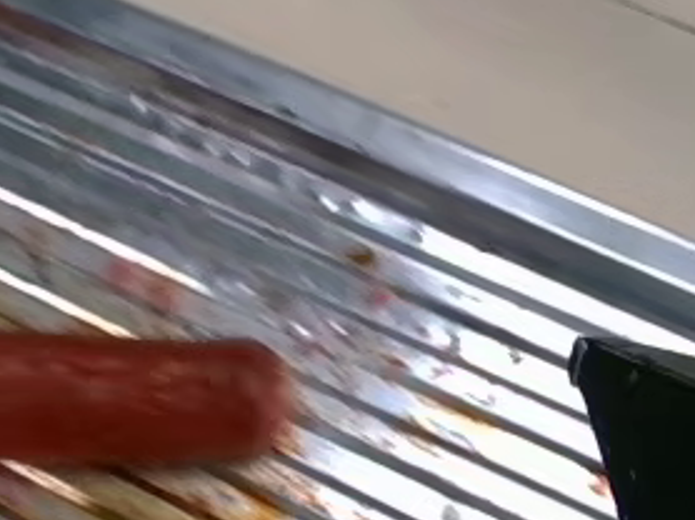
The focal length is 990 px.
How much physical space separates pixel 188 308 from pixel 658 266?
79 mm

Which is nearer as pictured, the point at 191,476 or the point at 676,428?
the point at 676,428

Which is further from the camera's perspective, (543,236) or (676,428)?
(543,236)

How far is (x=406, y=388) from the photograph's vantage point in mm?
154

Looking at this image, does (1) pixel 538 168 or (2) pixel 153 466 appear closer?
(2) pixel 153 466

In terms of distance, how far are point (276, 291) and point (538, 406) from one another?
0.044 meters

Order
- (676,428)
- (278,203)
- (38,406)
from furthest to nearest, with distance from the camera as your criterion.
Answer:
(278,203) > (38,406) > (676,428)

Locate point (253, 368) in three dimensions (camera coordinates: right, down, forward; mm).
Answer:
(-14, 16, 144)

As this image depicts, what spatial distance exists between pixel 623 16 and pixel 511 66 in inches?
1.18

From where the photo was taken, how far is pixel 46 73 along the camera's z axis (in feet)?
0.568

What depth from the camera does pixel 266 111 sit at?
0.573ft

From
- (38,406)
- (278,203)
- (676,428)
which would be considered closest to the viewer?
(676,428)

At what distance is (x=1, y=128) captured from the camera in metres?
0.167

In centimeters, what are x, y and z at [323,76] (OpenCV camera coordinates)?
(-0.5, -3.4, 18.3)

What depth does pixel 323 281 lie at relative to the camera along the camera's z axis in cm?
16.0

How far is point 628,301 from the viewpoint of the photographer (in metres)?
0.167

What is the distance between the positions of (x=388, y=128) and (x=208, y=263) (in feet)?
0.140

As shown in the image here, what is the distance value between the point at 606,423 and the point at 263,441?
0.056 m

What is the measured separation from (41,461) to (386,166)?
0.077m

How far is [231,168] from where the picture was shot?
0.551 feet

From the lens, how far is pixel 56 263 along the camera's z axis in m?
0.157

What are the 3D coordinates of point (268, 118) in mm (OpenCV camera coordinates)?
(-14, -25, 174)

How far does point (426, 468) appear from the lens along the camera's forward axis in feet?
0.490
